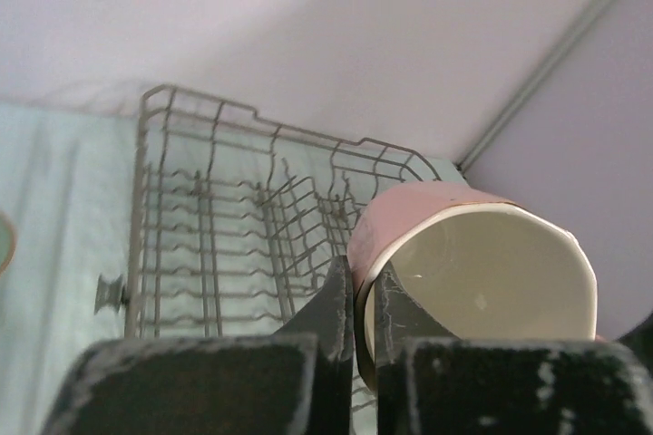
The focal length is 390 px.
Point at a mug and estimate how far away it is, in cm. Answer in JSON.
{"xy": [494, 269], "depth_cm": 16.4}
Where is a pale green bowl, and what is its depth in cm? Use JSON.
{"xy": [1, 236], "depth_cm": 30.1}
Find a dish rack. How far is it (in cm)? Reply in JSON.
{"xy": [254, 188], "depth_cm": 55.3}
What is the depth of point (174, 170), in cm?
49.9
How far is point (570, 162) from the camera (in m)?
0.834
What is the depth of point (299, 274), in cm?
50.1
